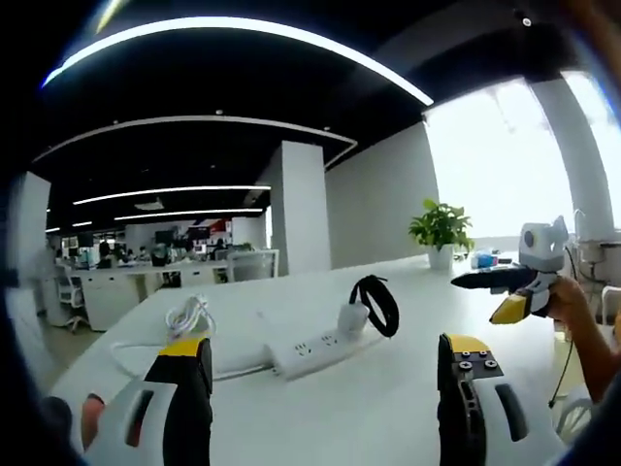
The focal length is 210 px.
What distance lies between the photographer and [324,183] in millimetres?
3152

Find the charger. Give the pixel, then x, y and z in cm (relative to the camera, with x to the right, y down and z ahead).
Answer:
(354, 317), at (5.1, 10.7, 28.7)

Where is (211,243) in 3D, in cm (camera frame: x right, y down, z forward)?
(-269.3, -6.0, 455.7)

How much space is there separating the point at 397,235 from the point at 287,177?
1798mm

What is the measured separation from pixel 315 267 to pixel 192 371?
299.6cm

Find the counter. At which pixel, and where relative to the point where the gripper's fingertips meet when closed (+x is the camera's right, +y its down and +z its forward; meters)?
[388, 408], offset (0.073, 0.119, 0.031)

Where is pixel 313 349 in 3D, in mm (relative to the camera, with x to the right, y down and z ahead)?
(-9, 145, 260)

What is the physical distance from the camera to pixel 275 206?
317.8cm

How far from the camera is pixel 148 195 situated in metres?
3.831

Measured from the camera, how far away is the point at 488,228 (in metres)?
1.700

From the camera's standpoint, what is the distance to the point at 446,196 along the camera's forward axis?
2.138 meters

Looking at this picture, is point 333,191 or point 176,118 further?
point 333,191

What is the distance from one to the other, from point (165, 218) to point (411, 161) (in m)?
5.985

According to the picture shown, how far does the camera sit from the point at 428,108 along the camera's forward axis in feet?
6.596

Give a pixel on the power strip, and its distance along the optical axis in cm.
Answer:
(315,351), 25.7 cm

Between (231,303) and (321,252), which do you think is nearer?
(231,303)

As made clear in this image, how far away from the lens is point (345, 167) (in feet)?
12.118

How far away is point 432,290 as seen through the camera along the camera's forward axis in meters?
0.578

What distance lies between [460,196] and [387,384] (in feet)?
8.177

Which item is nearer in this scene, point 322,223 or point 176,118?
point 176,118
